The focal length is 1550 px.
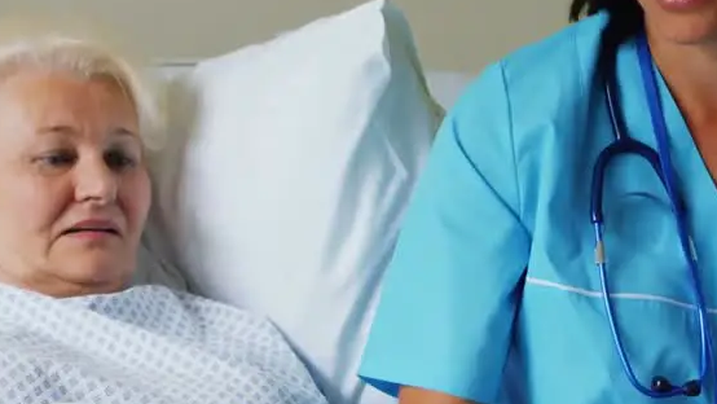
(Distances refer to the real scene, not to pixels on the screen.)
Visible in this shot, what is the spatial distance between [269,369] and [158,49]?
0.85m

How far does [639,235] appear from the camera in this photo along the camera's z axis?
4.43 feet

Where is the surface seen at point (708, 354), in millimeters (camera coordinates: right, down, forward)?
(292, 127, 1309)

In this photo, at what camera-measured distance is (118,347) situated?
1.57m

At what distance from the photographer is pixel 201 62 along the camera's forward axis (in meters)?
1.96

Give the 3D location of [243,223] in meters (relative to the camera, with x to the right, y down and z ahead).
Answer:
(-0.13, 0.02, 1.75)

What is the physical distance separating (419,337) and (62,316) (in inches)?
16.4

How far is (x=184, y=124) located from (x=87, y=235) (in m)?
0.24

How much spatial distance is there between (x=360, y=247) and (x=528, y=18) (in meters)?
0.82

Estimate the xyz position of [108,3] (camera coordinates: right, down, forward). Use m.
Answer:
(-0.37, -0.30, 2.30)

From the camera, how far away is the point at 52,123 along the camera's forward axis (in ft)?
5.51

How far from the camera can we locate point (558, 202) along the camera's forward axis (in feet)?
4.46

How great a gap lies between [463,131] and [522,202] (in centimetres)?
9

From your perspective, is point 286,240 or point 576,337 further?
point 286,240

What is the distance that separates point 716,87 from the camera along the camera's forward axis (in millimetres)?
1382

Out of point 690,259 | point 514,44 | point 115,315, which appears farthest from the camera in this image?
point 514,44

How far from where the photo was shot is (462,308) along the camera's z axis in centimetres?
135

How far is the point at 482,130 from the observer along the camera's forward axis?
4.60 feet

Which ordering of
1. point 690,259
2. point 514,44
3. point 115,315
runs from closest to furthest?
point 690,259 < point 115,315 < point 514,44

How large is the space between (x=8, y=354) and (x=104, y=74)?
0.39m

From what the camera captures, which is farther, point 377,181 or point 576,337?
point 377,181

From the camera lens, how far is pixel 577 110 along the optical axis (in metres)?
1.39

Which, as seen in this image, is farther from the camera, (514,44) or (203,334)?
(514,44)
